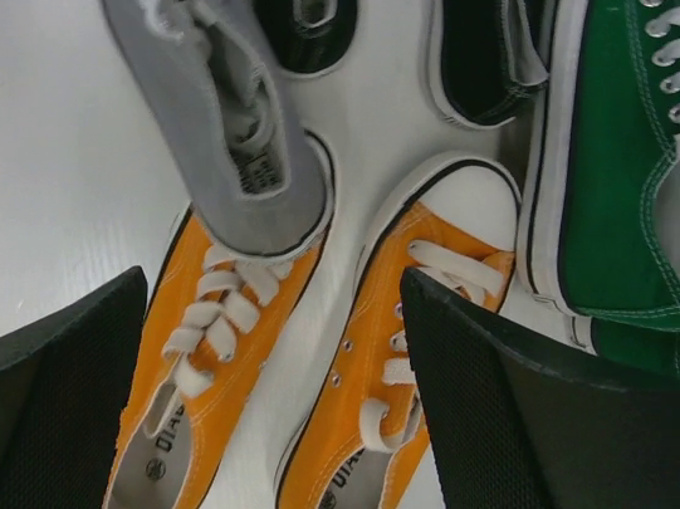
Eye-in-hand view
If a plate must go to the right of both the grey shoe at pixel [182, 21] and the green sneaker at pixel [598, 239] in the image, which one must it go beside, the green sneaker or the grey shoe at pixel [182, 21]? the green sneaker
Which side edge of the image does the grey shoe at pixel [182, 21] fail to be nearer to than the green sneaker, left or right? right
